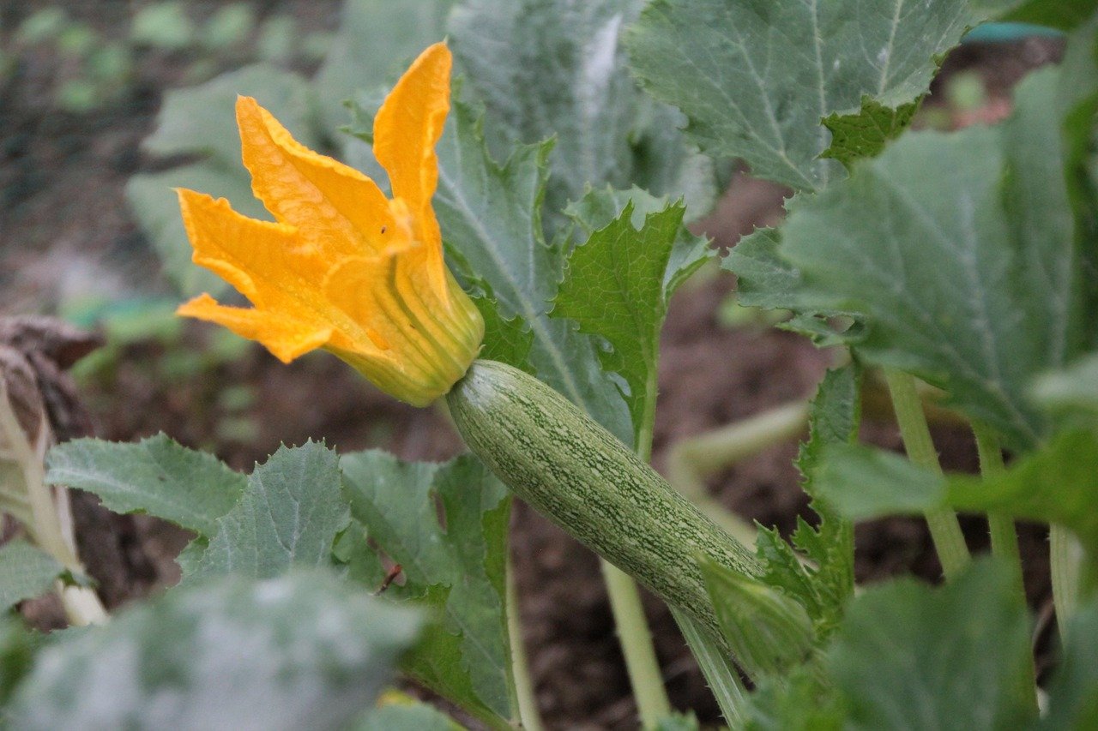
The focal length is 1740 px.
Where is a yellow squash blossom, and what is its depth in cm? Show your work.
Pixel: (346, 247)
Edge pixels: (254, 98), (408, 402)
Span in pixels = √((408 − 254)² + (402 − 98)²) = 341 px
Physical span ≈ 11.9 cm
Depth = focal length × physical span ÷ span in pixels = 1740 × 11.9 ÷ 341 = 60.7 cm
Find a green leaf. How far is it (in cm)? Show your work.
Pixel: (953, 260)
Edge pixels: (913, 135), (1016, 448)
Span in pixels = √((1016 − 913)² + (448 − 135)²) = 330 px
Physical span ≈ 10.0 cm
Depth = focal length × physical span ÷ span in pixels = 1740 × 10.0 ÷ 330 = 52.7 cm
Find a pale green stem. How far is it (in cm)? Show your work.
Pixel: (636, 613)
Edge pixels: (646, 728), (649, 372)
Span in pixels = √((649 − 646)² + (728 − 372)²) = 356 px
Physical span ≈ 16.0 cm
Depth = focal length × physical span ÷ span in pixels = 1740 × 16.0 ÷ 356 = 78.2 cm
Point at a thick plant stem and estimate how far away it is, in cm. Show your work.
Pixel: (1004, 540)
Edge pixels: (980, 422), (1035, 714)
Span in pixels = √((1035 − 980)² + (714 − 422)²) = 297 px
Physical span ≈ 11.1 cm
Depth = focal length × physical span ÷ span in pixels = 1740 × 11.1 ÷ 297 = 65.0 cm
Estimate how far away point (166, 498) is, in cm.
70.2
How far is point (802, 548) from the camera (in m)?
0.632
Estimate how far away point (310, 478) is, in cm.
62.1
